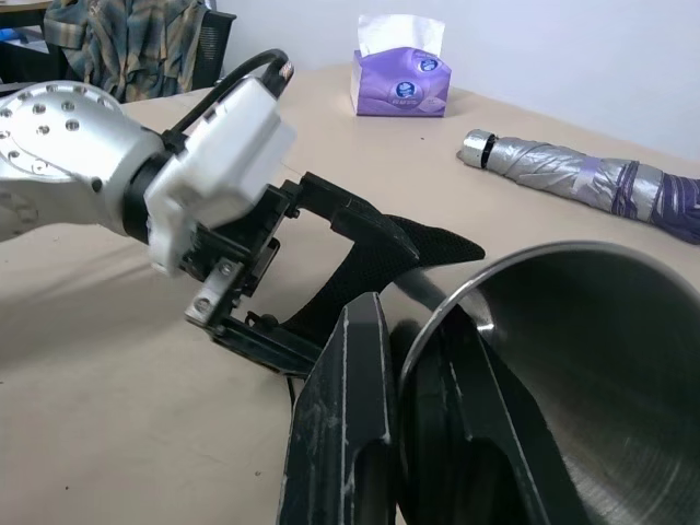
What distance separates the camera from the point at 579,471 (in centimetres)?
9.9

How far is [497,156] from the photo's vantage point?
435 mm

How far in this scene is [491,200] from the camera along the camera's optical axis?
0.415 meters

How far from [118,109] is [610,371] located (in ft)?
0.772

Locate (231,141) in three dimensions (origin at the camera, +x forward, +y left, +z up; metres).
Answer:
(0.157, 0.042, 0.044)

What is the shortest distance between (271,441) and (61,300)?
7.08 inches

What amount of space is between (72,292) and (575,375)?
0.306 m

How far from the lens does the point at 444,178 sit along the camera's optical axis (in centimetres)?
44.3

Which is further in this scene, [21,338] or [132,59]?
[132,59]

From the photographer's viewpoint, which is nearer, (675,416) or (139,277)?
(675,416)

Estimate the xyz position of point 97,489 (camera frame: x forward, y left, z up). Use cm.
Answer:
(19.4, 11.4, -10.4)

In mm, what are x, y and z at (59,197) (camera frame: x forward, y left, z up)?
(198, 134, 30)

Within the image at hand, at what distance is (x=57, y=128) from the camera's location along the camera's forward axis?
0.195 metres

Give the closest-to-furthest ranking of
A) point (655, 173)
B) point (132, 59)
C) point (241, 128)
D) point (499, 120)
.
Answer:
1. point (241, 128)
2. point (655, 173)
3. point (499, 120)
4. point (132, 59)

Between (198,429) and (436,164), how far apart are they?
35.8 centimetres

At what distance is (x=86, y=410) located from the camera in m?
0.223

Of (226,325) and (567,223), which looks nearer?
(226,325)

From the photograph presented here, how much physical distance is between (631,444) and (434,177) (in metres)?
0.375

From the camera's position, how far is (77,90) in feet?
0.689

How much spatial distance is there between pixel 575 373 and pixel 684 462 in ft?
0.084

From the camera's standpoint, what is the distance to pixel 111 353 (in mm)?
253

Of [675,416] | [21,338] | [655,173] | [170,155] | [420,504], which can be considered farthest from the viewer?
[655,173]

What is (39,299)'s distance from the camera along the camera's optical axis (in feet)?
0.932
